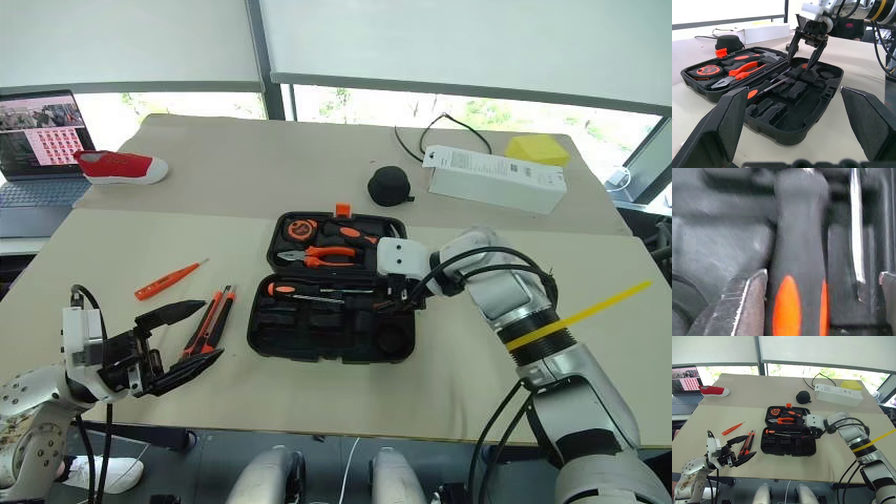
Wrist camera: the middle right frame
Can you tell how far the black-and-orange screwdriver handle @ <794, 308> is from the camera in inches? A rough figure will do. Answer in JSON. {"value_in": 4}
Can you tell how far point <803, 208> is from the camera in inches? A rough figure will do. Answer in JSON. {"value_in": 4}
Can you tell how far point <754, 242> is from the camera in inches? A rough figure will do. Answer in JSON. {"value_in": 4}
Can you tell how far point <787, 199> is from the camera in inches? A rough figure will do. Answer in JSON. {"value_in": 5}
